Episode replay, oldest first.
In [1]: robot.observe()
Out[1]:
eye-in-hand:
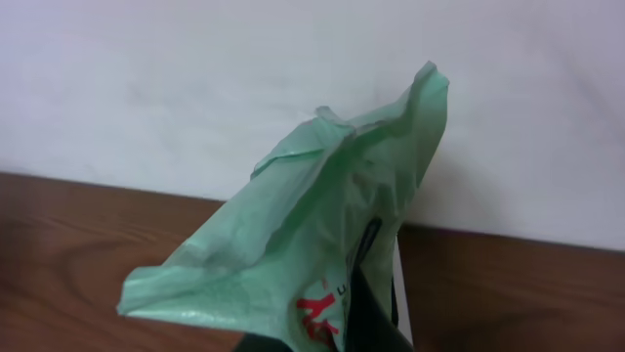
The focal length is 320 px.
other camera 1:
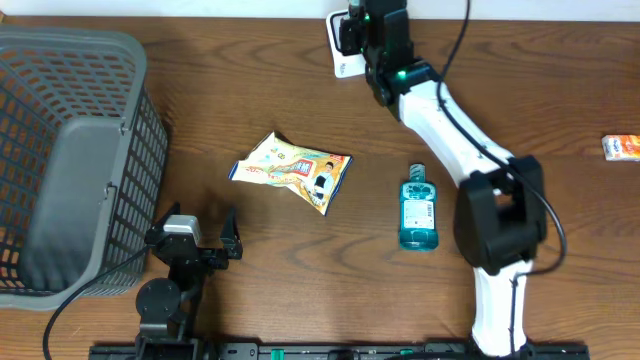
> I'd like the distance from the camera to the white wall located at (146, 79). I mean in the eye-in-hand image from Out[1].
245 millimeters
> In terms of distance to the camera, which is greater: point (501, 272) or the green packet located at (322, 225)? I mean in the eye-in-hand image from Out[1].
point (501, 272)
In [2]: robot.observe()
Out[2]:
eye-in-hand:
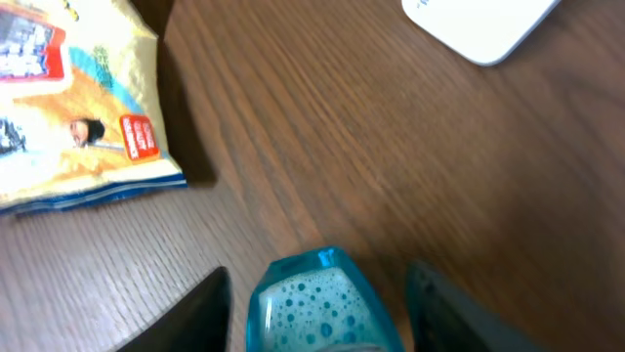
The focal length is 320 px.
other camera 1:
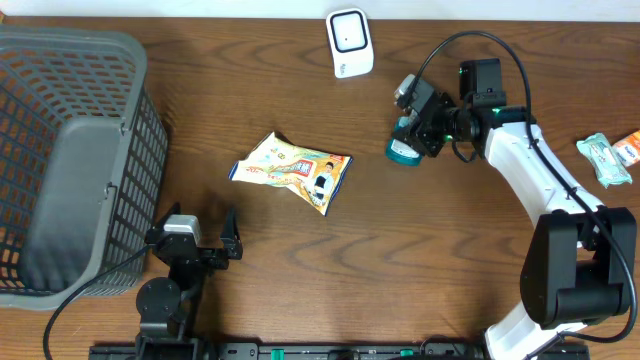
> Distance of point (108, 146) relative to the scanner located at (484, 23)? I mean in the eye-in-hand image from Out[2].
238 millimeters
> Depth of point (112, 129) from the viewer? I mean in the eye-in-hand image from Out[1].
302 millimeters
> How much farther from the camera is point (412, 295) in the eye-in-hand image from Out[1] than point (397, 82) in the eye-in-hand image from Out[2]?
51 millimeters
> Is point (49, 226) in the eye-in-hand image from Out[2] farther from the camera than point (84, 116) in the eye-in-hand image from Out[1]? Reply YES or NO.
NO
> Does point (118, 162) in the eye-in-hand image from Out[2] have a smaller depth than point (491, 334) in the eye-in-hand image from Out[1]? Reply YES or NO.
YES
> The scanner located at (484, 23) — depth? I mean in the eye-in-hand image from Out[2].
198 millimeters
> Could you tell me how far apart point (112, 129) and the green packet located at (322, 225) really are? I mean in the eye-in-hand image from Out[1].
305 millimeters
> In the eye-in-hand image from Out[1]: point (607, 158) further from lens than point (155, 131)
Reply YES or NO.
NO
